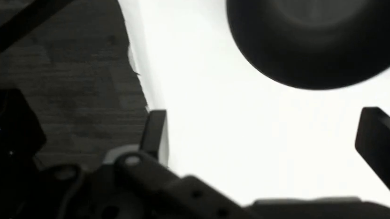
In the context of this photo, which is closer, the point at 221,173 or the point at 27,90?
the point at 221,173

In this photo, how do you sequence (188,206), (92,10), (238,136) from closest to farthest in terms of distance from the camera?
(188,206)
(238,136)
(92,10)

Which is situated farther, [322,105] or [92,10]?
[92,10]

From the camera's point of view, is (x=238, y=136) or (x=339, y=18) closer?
(x=339, y=18)

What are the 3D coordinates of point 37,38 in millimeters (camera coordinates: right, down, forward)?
(-656, -298, 1482)

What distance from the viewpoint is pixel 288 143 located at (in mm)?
438

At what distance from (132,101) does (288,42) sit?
4.079 ft

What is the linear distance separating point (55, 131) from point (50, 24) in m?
0.562

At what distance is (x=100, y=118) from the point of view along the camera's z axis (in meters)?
1.635

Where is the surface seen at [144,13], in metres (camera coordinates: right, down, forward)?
(-0.056, -0.107, 0.386)

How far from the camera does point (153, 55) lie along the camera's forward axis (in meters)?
0.415

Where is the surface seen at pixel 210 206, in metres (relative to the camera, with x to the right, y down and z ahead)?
(0.004, 0.023, 0.082)

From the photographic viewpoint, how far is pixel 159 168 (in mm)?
106

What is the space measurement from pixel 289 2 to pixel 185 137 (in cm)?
22.8

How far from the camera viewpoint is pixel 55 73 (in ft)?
5.098

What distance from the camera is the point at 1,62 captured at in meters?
1.599

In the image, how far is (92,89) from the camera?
5.102 ft

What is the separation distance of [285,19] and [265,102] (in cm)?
10.8

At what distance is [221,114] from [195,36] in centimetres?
10.8

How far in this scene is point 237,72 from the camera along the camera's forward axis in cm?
40.0

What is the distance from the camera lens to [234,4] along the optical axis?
0.997ft

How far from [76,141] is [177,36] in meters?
1.491

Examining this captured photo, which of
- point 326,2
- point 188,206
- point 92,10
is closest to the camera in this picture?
point 188,206
